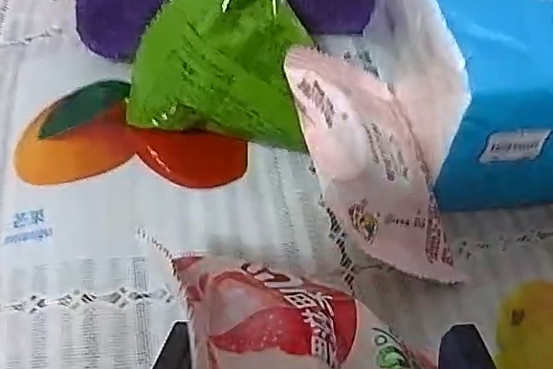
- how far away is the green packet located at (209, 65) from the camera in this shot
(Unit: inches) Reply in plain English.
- By my estimate, the green packet located at (209, 65) is 7.0 inches from the camera.
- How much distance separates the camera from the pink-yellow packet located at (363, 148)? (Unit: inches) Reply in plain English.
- Along the camera's viewing axis, the pink-yellow packet located at (363, 148) is 6.4 inches out.
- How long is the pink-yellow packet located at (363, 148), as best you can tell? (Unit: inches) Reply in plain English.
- In real life, the pink-yellow packet located at (363, 148) is about 2.7 inches long.
